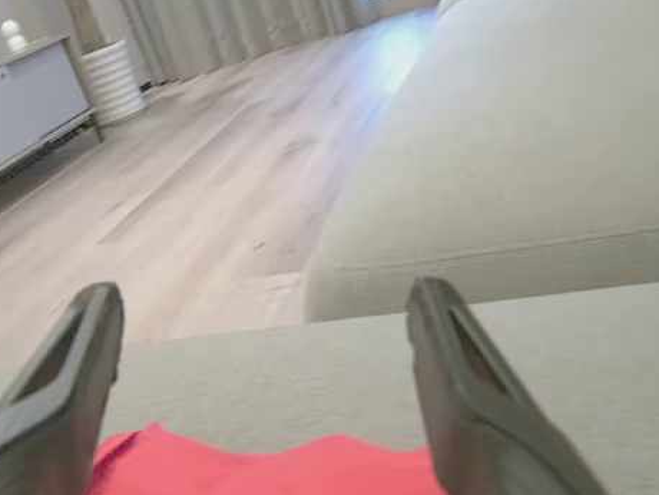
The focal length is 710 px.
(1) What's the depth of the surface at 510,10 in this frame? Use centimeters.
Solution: Close to 111 centimeters.
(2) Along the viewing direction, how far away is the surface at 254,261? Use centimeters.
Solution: It's 147 centimeters away.
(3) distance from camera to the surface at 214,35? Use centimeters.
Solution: The depth is 387 centimeters.
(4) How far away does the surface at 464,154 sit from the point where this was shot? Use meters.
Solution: Close to 0.65 meters.
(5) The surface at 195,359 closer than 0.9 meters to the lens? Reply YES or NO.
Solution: YES.
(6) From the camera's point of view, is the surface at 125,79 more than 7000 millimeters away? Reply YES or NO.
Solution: NO.
